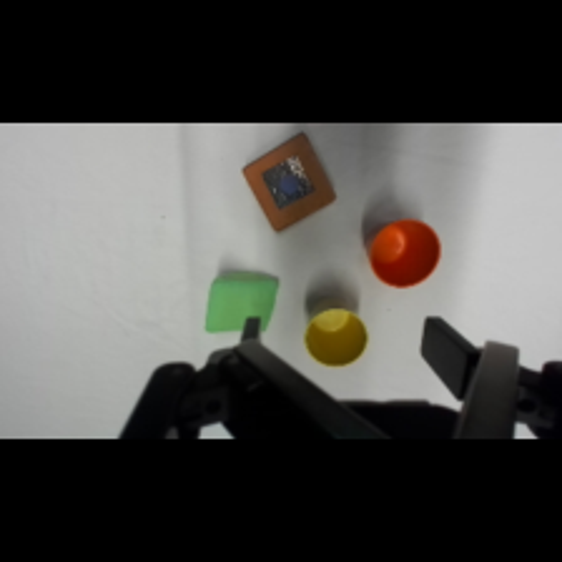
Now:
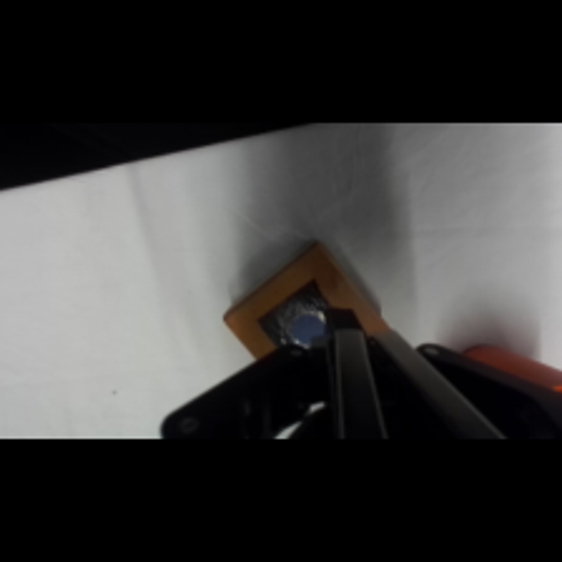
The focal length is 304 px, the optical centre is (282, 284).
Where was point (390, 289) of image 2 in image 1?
[342, 179]
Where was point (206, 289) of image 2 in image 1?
[233, 158]
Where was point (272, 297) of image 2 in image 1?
[273, 161]
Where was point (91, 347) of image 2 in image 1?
[154, 183]
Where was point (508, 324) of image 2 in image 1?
[405, 214]
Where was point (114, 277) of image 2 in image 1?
[178, 139]
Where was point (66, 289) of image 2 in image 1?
[146, 142]
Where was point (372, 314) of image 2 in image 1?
[326, 182]
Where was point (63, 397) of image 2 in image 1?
[130, 214]
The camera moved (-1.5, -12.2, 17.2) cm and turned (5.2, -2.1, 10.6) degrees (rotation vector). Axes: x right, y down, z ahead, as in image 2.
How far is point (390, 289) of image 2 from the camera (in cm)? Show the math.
Match in image 1: (342, 179)
Lens distortion: small
Without the rotation = (342, 179) rotated by (-5.2, 2.1, -10.6) degrees = (334, 198)
Shift in y = 198 - 289 = -91 px
Pixels from centre = 198 - 284 = -86 px
Depth = (focal length · move down - pixels from centre · move ahead) / shift = (304 · (-12.2) - (-86) · 17.2) / (-91) = (-3708.8 - (-1479.2)) / (-91) = -2229.6 / (-91) = 24.5 cm
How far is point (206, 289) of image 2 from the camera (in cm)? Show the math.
Match in image 1: (233, 158)
Lens distortion: small
Without the rotation = (233, 158) rotated by (-5.2, 2.1, -10.6) degrees = (227, 199)
Shift in y = 199 - 289 = -90 px
Pixels from centre = 199 - 284 = -85 px
Depth = (focal length · move down - pixels from centre · move ahead) / shift = (304 · (-12.2) - (-85) · 17.2) / (-90) = (-3708.8 - (-1462)) / (-90) = -2246.8 / (-90) = 25.0 cm
